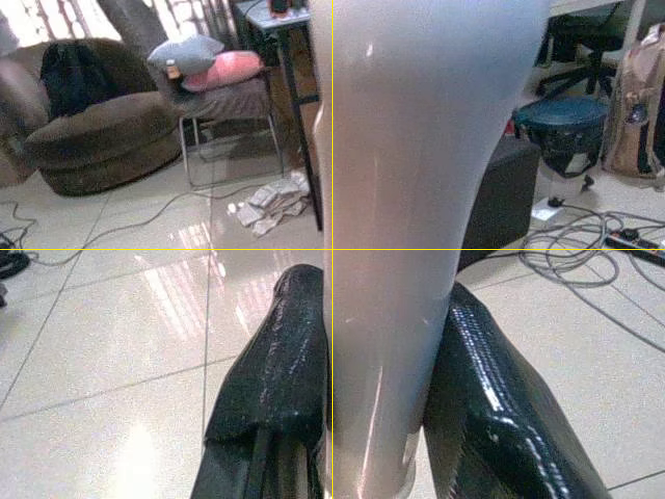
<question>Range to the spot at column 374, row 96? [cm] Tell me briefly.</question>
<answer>About 6.7 cm from the camera.</answer>
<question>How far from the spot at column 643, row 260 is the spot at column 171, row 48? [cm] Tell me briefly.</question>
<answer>Looks like 163.8 cm.</answer>
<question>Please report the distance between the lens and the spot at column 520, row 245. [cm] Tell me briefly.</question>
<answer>About 120.8 cm.</answer>
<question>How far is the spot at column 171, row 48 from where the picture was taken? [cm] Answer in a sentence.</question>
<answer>The camera is 152.2 cm from the spot at column 171, row 48.</answer>
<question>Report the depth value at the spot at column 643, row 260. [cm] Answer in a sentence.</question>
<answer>It's roughly 109.0 cm from the lens.</answer>
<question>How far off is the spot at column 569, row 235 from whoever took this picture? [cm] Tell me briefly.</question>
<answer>Estimated at 120.6 cm.</answer>
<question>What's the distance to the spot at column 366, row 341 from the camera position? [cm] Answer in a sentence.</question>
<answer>It's roughly 6.5 cm from the lens.</answer>
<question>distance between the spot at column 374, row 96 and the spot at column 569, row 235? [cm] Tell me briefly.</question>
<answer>Close to 131.3 cm.</answer>
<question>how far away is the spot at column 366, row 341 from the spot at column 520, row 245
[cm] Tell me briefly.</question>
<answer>Just about 125.4 cm.</answer>
